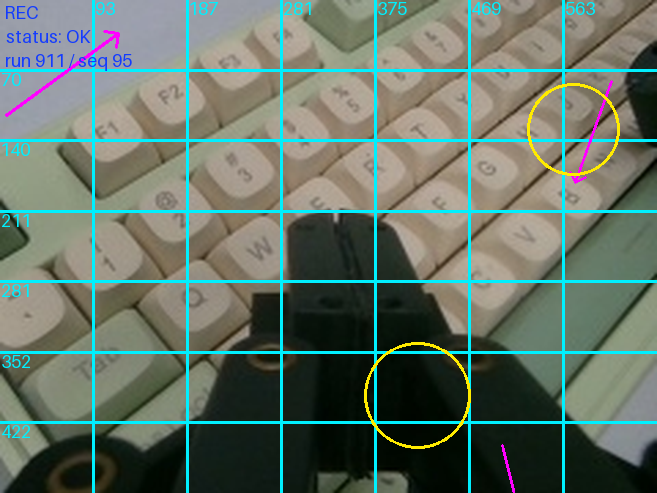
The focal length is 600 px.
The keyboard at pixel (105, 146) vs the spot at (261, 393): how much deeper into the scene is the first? 2.8 inches
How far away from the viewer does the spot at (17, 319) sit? 4.4 inches
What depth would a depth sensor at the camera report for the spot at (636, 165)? 6.6 inches
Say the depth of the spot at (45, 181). 5.4 inches
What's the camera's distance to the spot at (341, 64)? 6.9 inches
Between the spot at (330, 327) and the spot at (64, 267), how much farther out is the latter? 1.7 inches
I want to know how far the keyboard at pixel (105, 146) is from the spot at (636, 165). 5.5 inches
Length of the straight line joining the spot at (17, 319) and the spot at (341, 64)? 4.4 inches
